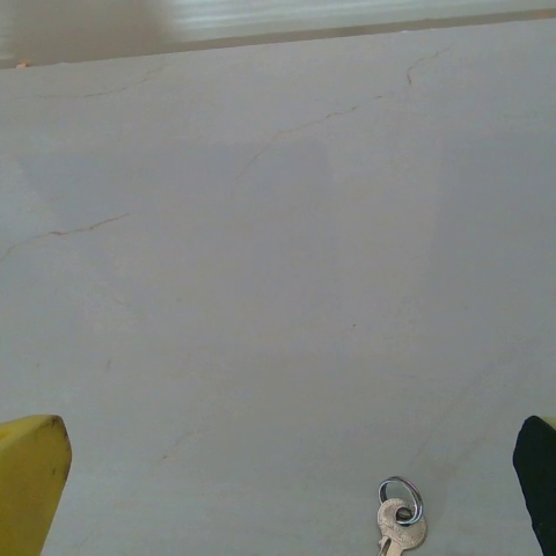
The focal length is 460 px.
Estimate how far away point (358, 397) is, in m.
0.176
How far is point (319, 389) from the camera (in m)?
0.181
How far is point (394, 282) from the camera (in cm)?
20.9
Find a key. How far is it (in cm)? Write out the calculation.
Pixel: (399, 539)
Edges: (379, 527), (426, 527)
Size in pixels = 426 − 379 = 47 px
Actual size ≈ 1.5 cm
Distance = focal length × actual size / size in pixels = 460 × 1.5 / 47 = 14.7 cm
